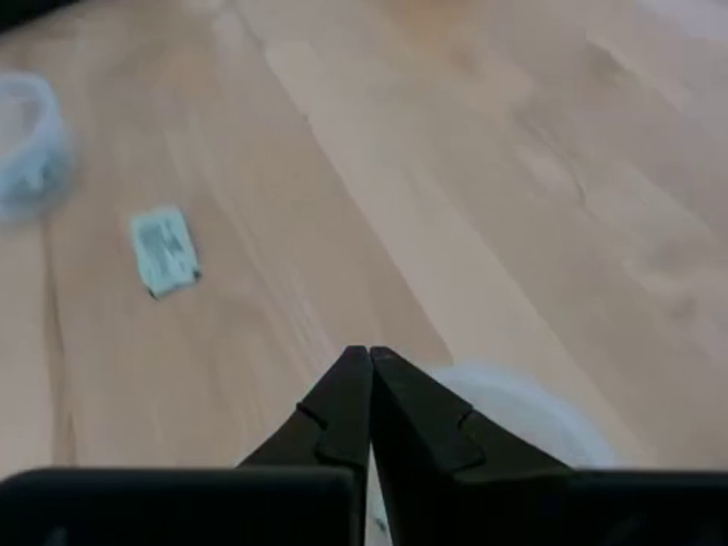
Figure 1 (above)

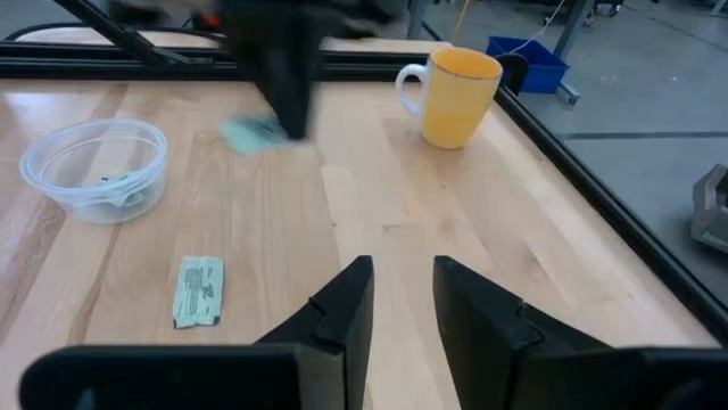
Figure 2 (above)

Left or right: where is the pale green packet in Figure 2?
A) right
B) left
B
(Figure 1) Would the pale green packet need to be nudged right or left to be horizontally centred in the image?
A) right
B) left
A
